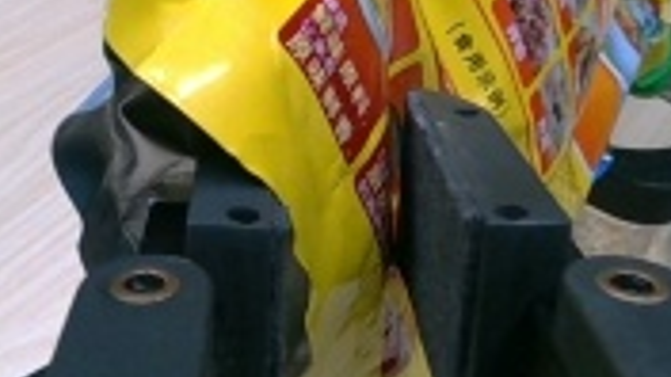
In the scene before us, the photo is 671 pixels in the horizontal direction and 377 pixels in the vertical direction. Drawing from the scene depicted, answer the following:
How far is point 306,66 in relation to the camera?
0.096 m

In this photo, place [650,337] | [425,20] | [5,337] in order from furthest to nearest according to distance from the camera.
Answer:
[5,337], [425,20], [650,337]

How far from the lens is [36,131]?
369mm

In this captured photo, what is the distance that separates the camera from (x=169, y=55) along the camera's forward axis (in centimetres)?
9.0

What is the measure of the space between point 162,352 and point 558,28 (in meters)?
0.106

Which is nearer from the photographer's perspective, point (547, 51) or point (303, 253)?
point (303, 253)

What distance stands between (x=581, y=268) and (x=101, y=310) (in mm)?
42

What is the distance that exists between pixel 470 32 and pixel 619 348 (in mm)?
66

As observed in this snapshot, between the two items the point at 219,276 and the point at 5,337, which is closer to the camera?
the point at 219,276

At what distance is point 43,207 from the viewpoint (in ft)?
1.090

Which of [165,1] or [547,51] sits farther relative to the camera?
[547,51]

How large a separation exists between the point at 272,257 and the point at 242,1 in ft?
0.103

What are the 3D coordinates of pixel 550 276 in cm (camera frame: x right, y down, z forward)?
(2.0, 0.8, 8.0)

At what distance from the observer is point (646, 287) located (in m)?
0.074

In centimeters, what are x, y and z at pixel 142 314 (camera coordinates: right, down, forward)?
(-1.6, 1.1, 6.9)

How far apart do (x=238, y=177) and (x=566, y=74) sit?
0.086 m

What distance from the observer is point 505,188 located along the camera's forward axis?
0.279 feet

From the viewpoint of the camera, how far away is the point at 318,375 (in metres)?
0.101

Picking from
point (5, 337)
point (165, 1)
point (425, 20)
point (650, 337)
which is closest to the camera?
point (650, 337)

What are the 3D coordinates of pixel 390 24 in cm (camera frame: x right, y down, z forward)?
(0.7, -2.1, 10.6)

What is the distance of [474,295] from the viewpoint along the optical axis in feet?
0.263

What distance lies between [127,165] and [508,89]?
64mm

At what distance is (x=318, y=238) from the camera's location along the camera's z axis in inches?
3.85
